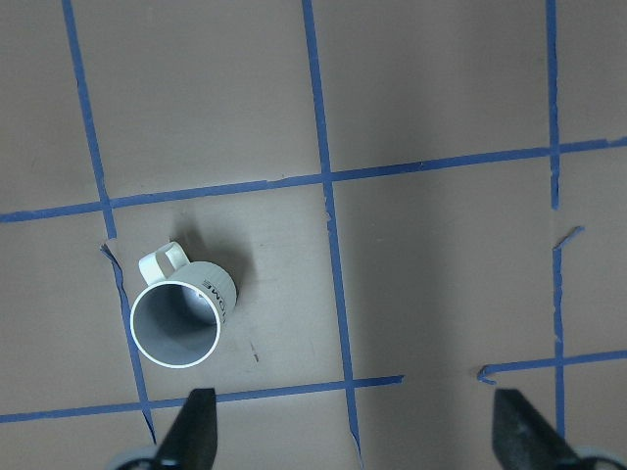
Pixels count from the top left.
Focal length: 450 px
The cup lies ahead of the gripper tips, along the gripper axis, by 13.1 inches.
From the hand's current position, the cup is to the left.
